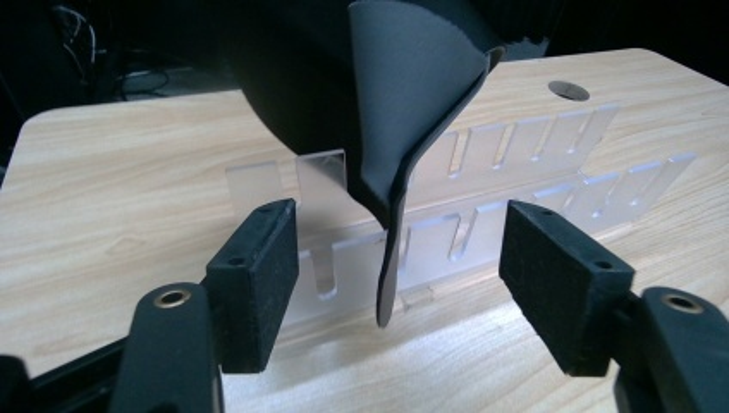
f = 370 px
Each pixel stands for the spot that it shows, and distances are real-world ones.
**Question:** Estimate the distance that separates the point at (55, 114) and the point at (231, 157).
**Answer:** approx. 16.4 cm

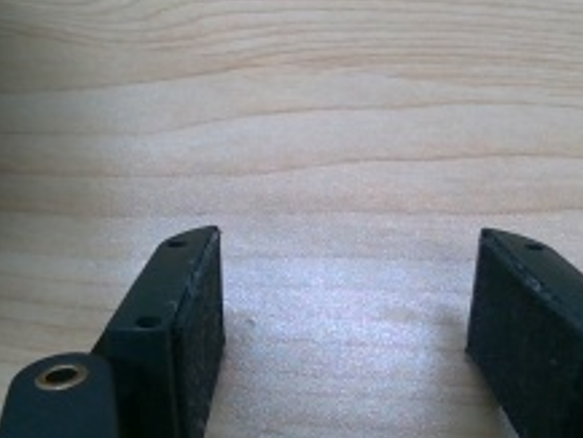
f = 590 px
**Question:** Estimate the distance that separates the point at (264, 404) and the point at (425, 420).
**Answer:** approx. 2.8 cm

